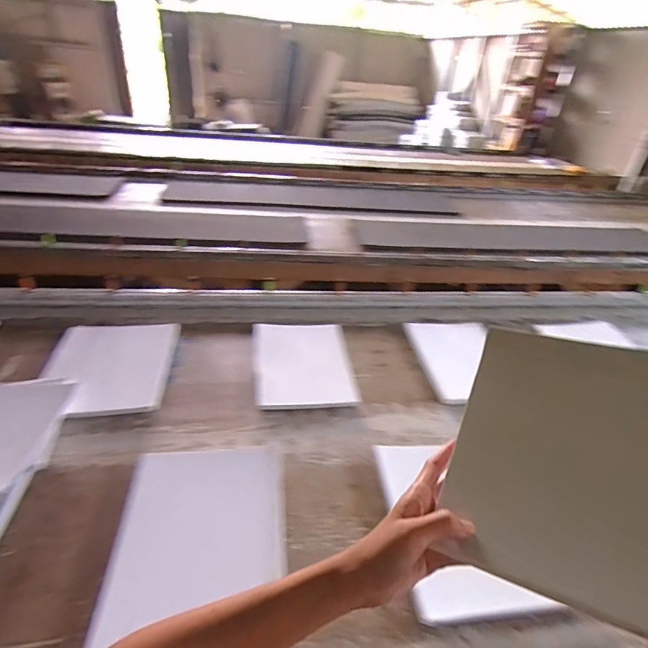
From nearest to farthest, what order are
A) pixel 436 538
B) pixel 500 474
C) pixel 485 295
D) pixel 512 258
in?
pixel 436 538 < pixel 500 474 < pixel 485 295 < pixel 512 258

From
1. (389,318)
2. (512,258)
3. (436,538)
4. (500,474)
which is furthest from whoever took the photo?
(512,258)

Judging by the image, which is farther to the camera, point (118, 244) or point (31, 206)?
point (31, 206)

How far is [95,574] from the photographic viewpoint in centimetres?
51.5

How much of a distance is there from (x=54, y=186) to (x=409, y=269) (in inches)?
61.97

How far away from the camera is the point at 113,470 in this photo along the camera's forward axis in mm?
641

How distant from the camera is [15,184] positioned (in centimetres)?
173.0

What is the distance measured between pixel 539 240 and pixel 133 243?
163.5 cm

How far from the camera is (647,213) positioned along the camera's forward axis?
2295 mm

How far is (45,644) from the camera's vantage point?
455 mm

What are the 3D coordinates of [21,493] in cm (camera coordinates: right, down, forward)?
(-42.5, 23.9, 58.0)

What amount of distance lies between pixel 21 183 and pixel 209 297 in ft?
4.361

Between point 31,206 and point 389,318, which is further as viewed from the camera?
point 31,206

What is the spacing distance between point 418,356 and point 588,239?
137.9cm

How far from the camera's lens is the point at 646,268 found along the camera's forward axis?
1547 mm

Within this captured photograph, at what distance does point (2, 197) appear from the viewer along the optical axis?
1.603 meters

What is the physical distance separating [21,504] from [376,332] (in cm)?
74.4

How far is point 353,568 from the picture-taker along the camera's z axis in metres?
0.300

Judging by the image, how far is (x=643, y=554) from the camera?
30.0cm

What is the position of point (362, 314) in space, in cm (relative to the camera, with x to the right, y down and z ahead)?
(9.8, -2.5, 105.4)

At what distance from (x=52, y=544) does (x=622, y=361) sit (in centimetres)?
68.9

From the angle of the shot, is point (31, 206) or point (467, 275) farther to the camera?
point (31, 206)

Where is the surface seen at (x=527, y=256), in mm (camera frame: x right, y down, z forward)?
(803, -267, 1621)
